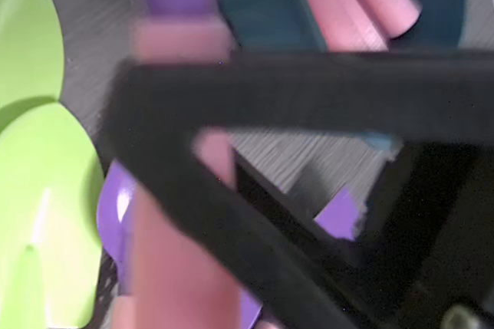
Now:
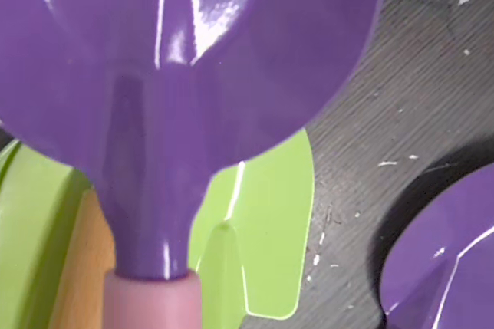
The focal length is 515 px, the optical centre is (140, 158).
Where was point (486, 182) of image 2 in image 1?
hidden
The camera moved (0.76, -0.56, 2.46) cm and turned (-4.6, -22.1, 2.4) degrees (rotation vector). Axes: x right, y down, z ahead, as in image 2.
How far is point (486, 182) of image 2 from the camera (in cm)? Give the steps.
In image 1: hidden, so can't triangulate
Depth by eye: about 22.2 cm
